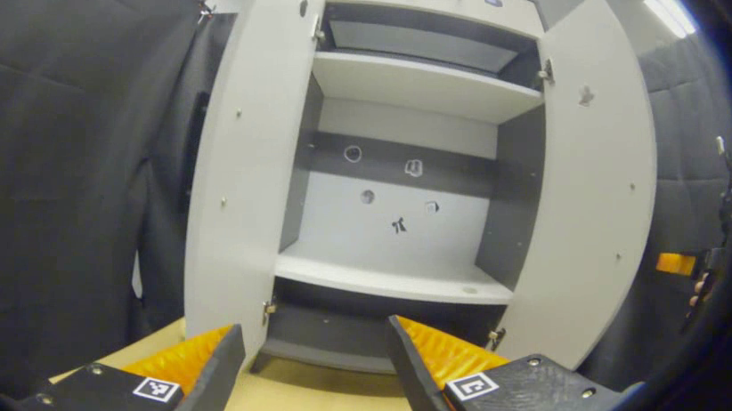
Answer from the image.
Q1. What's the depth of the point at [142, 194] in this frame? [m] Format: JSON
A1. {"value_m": 0.844}

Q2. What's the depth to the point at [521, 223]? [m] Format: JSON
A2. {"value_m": 0.557}

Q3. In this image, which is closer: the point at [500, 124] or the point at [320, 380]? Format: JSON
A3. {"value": "point at [320, 380]"}

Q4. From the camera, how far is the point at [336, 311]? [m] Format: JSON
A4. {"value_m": 0.750}

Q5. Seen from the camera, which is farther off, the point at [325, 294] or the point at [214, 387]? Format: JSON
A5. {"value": "point at [325, 294]"}

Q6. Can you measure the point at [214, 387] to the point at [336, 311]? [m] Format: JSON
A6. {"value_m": 0.717}

